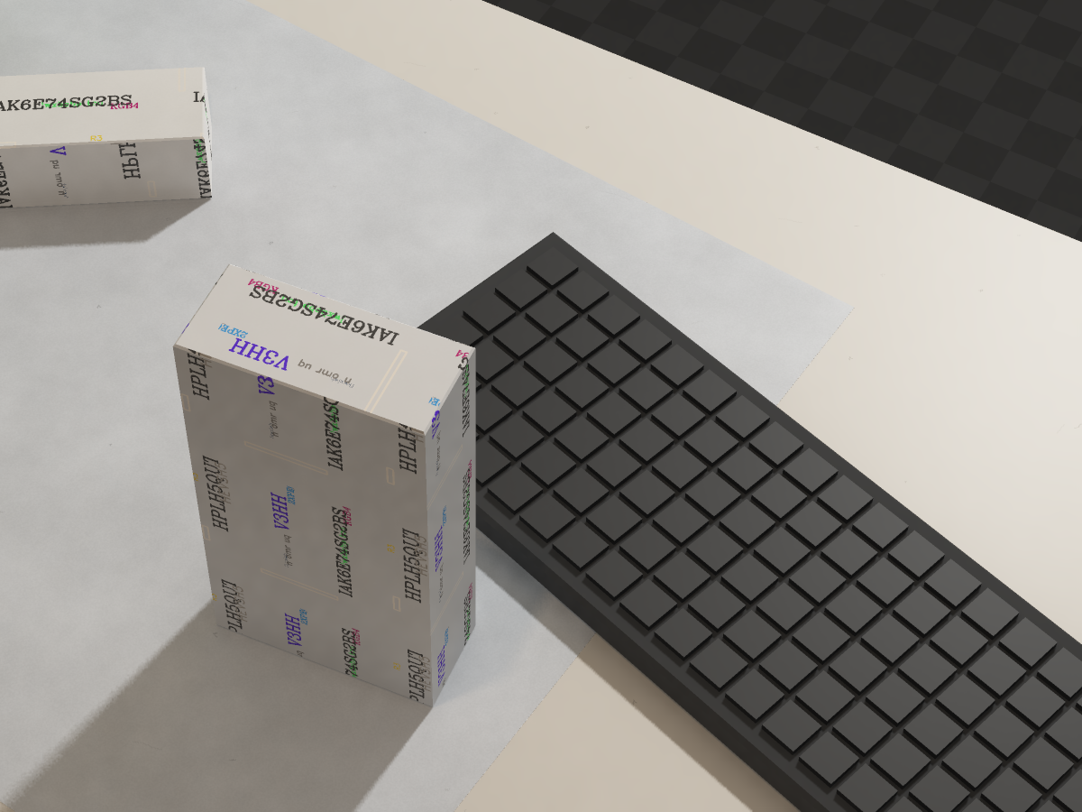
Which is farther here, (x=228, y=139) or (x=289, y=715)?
(x=228, y=139)

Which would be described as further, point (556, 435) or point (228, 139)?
point (228, 139)

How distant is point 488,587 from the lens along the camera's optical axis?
0.956 meters

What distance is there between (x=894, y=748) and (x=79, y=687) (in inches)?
12.37

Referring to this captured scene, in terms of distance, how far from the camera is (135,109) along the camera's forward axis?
3.486ft

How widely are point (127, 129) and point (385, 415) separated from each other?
1.060ft

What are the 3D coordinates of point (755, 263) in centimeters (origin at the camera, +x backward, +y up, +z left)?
(-106.6, 6.4, -9.6)

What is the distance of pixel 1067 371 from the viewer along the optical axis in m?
1.032

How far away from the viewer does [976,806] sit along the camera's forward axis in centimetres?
88.0

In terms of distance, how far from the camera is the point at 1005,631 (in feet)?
3.055

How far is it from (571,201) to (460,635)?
0.249 meters

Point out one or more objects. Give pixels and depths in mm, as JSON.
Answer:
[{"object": "keyboard", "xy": [754, 561], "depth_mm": 945}]

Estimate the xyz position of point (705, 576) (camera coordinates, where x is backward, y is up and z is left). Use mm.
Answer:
(-941, -67, -65)

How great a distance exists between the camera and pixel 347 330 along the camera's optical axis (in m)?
0.810

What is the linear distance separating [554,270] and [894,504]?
18.4cm

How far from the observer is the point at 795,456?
98.2 centimetres

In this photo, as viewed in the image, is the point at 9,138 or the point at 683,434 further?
the point at 9,138

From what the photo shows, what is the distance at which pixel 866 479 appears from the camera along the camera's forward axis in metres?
0.976
